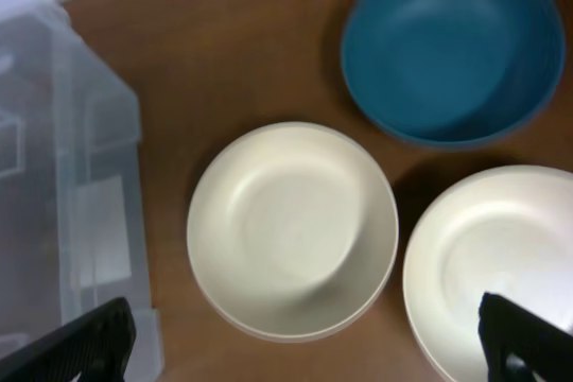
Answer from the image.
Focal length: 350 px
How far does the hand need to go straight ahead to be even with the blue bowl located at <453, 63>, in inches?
12.9 inches.
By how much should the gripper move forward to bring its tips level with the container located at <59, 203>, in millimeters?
174 millimeters.
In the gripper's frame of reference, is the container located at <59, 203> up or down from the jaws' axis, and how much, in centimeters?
Down 5.4 centimeters.
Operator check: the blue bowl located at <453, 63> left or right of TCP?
Right.
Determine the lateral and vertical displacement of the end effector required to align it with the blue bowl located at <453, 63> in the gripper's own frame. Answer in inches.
Right 6.6 inches / up 1.6 inches.
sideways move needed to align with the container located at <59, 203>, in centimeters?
Left 19.4 centimeters.
